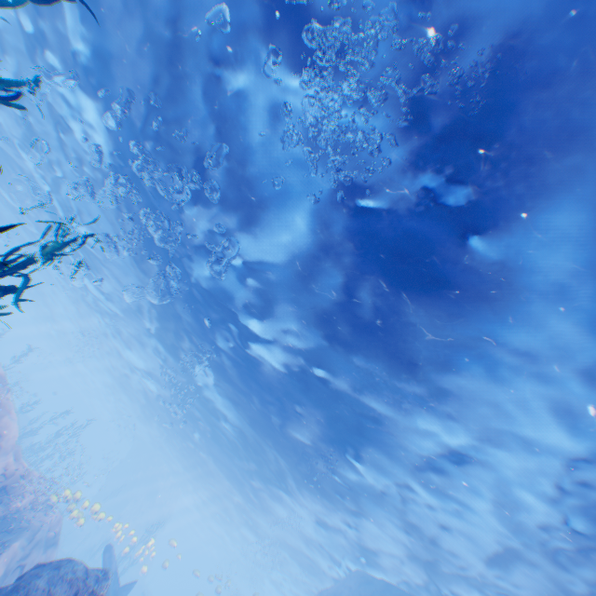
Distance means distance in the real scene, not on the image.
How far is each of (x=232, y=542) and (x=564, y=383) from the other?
173 ft

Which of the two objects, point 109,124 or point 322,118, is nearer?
point 322,118

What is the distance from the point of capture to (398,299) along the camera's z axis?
8.12 meters

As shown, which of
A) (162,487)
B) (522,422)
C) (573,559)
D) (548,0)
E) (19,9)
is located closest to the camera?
(548,0)

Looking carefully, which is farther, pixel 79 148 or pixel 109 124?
pixel 79 148

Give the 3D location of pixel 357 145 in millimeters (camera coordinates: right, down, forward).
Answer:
(1354, -3487, 6824)

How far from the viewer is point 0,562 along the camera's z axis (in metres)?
9.59

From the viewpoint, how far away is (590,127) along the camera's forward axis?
183 inches

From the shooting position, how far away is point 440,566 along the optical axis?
1349 cm

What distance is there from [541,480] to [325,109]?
11260 millimetres

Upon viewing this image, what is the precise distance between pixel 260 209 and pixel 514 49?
6732 mm

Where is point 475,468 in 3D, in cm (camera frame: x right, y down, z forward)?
(562, 542, 945)

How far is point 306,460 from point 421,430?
843 centimetres

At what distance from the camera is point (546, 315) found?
6250mm

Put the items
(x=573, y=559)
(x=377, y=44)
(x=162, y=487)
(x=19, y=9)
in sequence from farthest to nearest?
(x=162, y=487), (x=19, y=9), (x=573, y=559), (x=377, y=44)

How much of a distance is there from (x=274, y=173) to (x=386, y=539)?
18.1 metres

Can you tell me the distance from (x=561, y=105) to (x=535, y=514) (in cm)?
1081

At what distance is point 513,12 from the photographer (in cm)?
456

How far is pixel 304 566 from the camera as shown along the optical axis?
1059 inches

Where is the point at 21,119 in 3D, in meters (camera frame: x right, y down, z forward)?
(-15.26, -9.86, 16.47)

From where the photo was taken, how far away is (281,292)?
35.4 ft

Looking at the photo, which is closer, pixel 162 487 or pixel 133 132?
pixel 133 132

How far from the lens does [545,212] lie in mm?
5469
